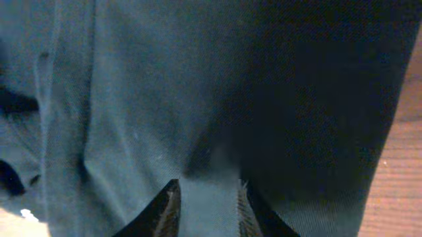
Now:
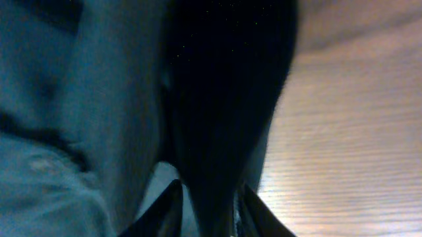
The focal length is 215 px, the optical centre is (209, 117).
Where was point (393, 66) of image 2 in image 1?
out of view
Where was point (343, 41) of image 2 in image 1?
out of view
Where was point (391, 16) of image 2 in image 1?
out of view
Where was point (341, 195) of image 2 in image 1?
out of view
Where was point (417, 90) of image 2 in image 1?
out of view
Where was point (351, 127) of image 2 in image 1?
out of view
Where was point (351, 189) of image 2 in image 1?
out of view
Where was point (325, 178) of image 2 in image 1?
out of view
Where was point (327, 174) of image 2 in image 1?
out of view
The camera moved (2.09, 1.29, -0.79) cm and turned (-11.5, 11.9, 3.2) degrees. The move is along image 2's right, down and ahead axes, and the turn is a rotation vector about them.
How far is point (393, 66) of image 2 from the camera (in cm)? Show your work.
Same point in image 1: out of view, so can't triangulate
Depth ~ 12.5 cm
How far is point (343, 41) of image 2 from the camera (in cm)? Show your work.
Same point in image 1: out of view, so can't triangulate
Depth ~ 12.1 cm
